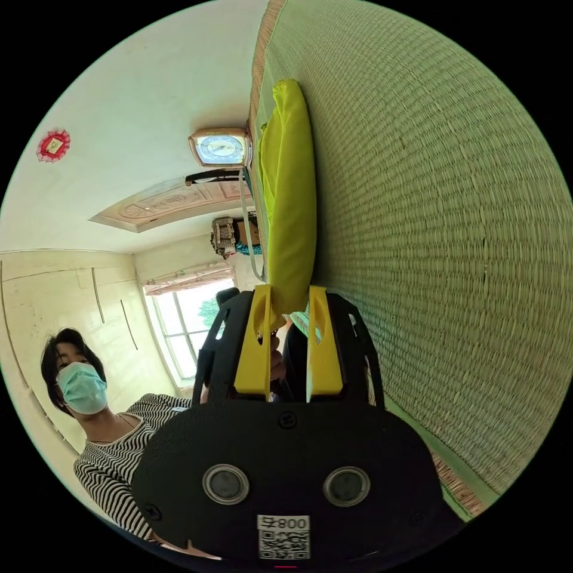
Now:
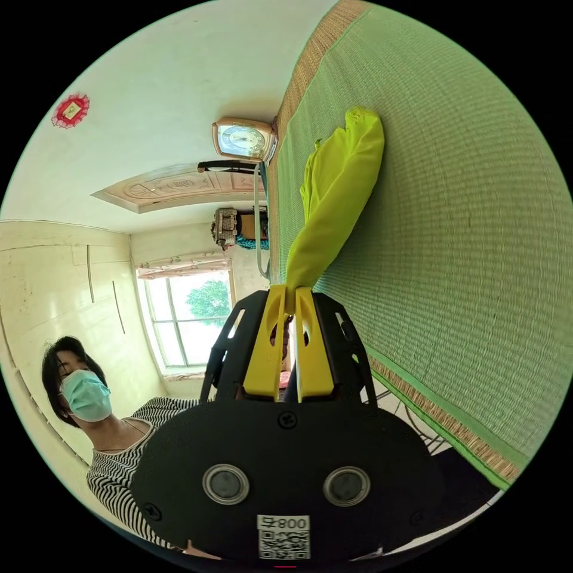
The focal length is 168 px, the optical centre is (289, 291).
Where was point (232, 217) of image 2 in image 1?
[229, 226]
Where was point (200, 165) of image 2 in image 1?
[187, 178]
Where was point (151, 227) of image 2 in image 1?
[152, 245]
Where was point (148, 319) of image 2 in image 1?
[159, 333]
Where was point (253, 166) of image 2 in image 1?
[237, 172]
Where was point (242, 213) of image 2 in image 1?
[237, 220]
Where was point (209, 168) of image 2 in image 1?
[196, 180]
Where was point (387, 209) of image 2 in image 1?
[322, 178]
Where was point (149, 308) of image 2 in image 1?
[160, 323]
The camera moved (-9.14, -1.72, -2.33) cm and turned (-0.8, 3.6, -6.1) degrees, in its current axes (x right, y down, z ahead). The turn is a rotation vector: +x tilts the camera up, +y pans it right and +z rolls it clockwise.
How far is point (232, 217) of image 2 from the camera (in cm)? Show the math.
In image 1: (229, 226)
Lens distortion: too large to triangulate
Depth ≈ 219.9 cm
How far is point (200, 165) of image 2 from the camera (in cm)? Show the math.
In image 1: (187, 178)
Lens distortion: too large to triangulate
Depth ≈ 100.2 cm
